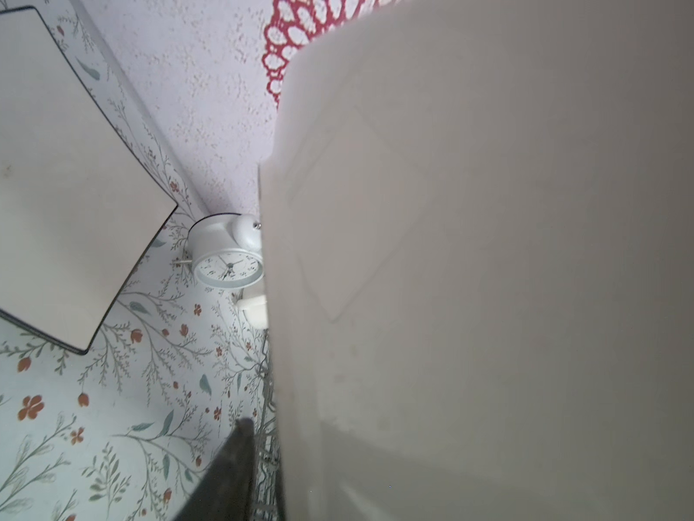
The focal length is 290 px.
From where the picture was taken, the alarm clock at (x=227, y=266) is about 15.4 in away.
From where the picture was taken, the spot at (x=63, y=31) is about 10.5 in away.
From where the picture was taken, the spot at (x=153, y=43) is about 13.8 in away.
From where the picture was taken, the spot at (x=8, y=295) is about 7.4 in away.
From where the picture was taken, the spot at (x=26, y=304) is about 7.7 in away.
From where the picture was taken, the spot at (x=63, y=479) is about 7.9 in away.
